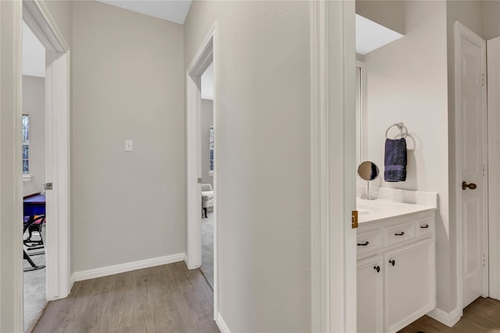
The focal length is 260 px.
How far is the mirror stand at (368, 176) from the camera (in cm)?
212.9
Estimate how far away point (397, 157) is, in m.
1.991
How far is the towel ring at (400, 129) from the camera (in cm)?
202.9
